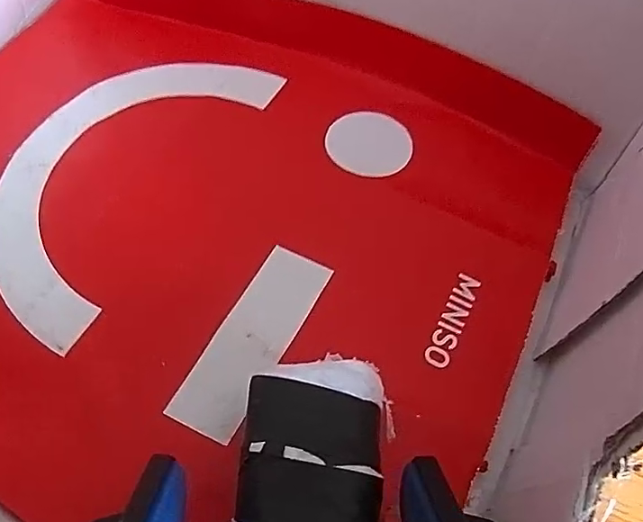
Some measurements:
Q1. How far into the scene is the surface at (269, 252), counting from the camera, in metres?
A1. 0.176

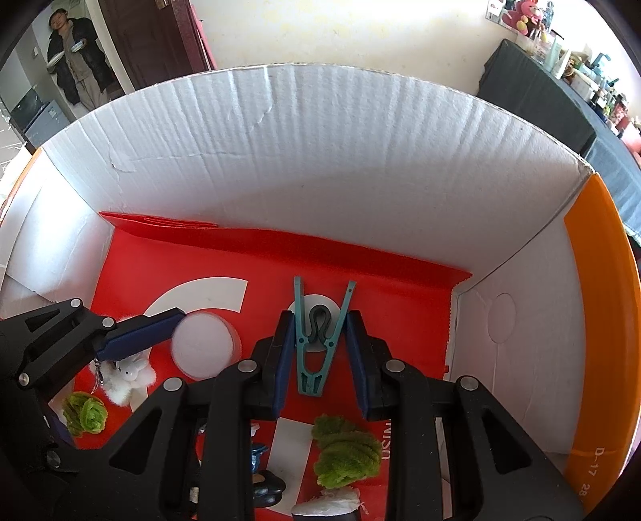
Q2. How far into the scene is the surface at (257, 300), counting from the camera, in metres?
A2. 0.136

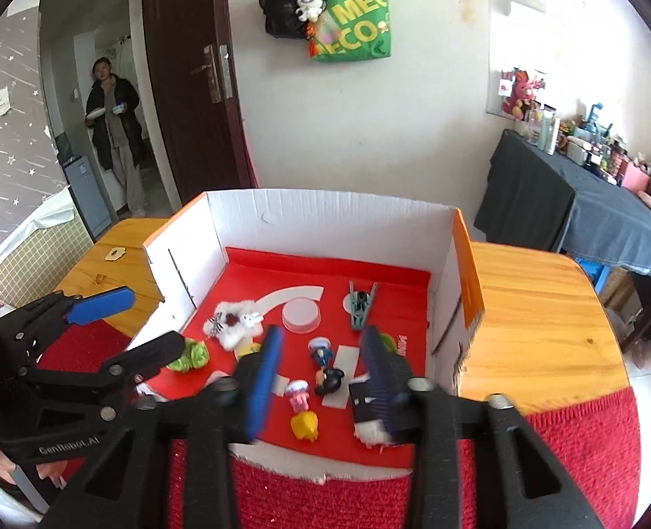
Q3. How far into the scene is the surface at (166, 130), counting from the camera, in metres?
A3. 1.289

